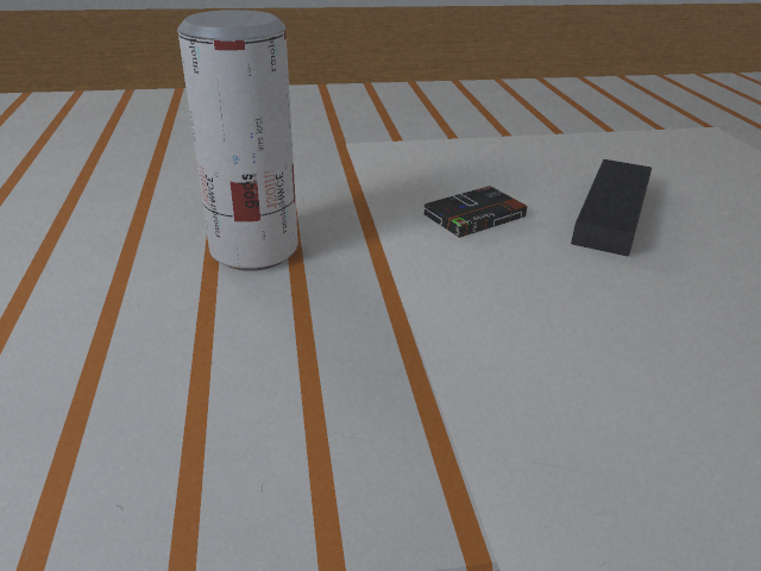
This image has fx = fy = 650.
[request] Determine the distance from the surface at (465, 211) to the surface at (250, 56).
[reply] 0.175 metres
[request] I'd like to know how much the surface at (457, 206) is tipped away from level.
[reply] 0 deg
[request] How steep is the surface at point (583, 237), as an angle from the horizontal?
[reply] 90 deg
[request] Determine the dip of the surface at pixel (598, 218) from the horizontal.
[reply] 0 deg
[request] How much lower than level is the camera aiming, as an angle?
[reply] 33 deg
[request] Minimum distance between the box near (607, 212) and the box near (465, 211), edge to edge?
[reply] 0.035 metres
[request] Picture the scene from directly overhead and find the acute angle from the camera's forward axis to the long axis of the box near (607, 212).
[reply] 24 deg
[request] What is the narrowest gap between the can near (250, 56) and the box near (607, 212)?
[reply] 0.171 metres
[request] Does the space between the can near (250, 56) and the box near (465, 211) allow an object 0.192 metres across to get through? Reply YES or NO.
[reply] NO
